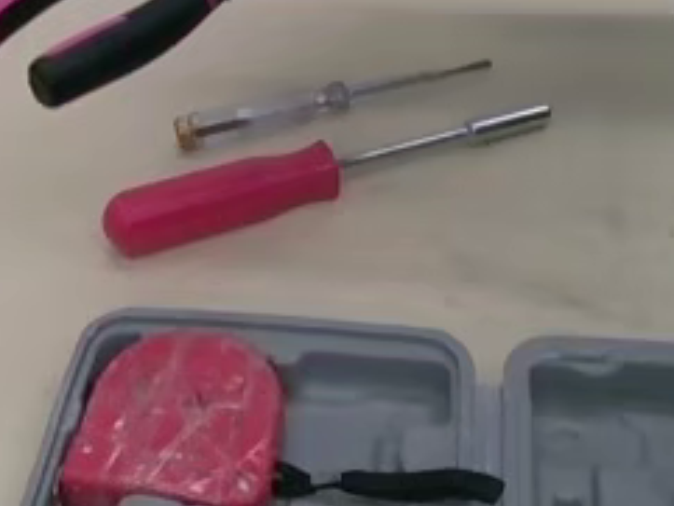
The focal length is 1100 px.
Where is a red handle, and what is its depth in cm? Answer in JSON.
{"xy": [194, 205], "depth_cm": 39.0}
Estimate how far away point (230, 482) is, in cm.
29.8
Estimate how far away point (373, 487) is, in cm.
29.3
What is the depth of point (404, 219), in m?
0.391
